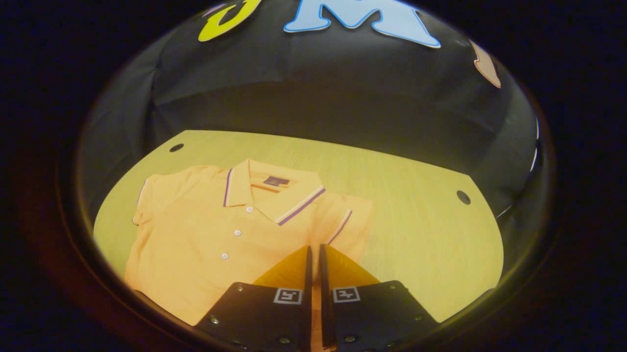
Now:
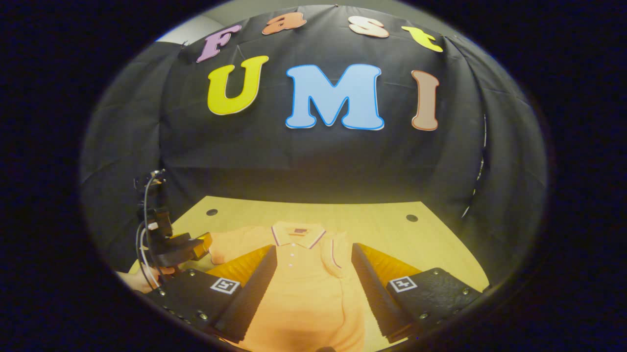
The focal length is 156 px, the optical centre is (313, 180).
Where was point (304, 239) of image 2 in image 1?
[275, 201]
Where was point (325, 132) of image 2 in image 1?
[344, 35]
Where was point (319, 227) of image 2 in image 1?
[314, 179]
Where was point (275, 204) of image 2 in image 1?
[259, 138]
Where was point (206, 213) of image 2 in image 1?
[170, 149]
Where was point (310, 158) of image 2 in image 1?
[319, 67]
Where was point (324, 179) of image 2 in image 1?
[340, 103]
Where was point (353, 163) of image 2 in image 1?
[392, 83]
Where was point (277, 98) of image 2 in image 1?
[279, 6]
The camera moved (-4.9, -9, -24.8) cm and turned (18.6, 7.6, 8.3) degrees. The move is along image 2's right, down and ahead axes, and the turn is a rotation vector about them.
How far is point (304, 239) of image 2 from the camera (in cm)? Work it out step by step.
Match in image 1: (275, 201)
Lens distortion: too large to triangulate
Depth ≈ 43.9 cm
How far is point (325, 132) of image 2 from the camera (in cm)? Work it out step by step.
Match in image 1: (344, 35)
Lens distortion: too large to triangulate
Depth ≈ 52.8 cm
